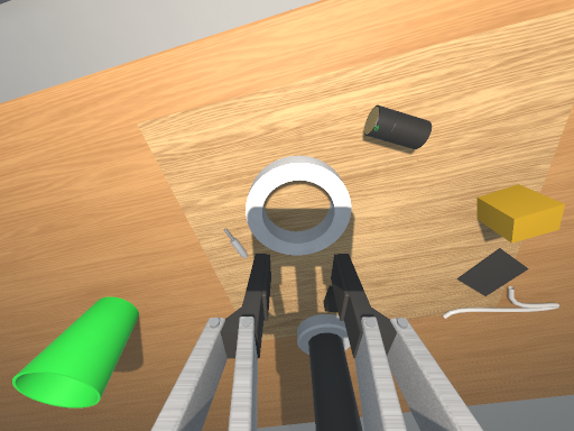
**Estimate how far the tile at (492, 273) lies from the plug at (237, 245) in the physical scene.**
350 mm

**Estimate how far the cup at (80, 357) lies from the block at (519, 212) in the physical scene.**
492 mm

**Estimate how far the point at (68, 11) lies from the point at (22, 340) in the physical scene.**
882 mm

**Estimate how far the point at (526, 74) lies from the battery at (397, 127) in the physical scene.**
123 mm

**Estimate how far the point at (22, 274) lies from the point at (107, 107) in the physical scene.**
289 mm

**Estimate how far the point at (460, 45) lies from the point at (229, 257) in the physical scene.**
313 mm

